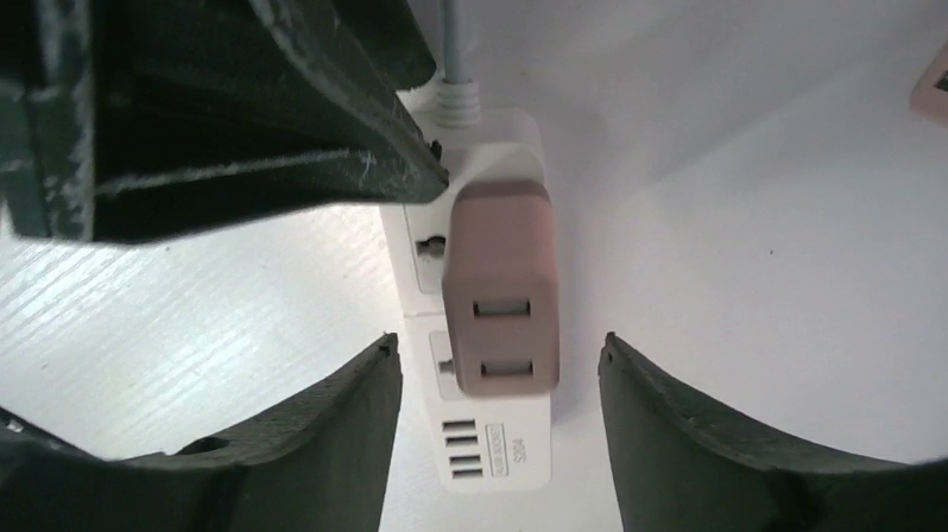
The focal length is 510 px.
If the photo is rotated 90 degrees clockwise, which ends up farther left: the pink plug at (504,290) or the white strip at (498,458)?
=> The white strip
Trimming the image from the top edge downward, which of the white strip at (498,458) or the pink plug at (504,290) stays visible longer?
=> The white strip
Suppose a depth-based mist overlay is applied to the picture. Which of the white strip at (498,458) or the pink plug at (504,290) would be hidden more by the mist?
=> The white strip
